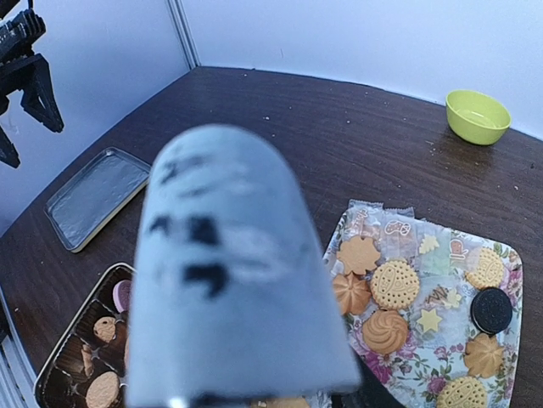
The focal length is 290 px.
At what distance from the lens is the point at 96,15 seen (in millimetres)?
476

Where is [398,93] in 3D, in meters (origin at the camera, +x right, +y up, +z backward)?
(0.245, 0.218, -0.514)

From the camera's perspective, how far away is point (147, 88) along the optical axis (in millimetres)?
676

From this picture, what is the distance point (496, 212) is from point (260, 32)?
0.59 meters

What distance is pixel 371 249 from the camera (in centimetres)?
27.2

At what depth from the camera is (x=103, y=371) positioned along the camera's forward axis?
0.20 meters

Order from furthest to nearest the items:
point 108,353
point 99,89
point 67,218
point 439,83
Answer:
point 99,89 > point 439,83 > point 67,218 > point 108,353

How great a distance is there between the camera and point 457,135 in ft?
1.28

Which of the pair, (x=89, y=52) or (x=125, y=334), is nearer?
(x=125, y=334)

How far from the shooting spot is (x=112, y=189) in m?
0.42

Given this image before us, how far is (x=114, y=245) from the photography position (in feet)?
1.15

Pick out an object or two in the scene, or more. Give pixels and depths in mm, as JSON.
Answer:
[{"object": "flowered tray", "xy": [422, 361], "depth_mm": 202}]

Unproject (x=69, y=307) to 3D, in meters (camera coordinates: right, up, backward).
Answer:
(-0.267, -0.136, -0.290)

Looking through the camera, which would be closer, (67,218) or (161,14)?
(67,218)

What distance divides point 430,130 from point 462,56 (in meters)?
0.16

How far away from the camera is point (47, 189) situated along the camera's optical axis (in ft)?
1.56

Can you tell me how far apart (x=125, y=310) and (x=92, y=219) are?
0.22 metres

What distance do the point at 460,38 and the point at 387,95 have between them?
17.9 cm
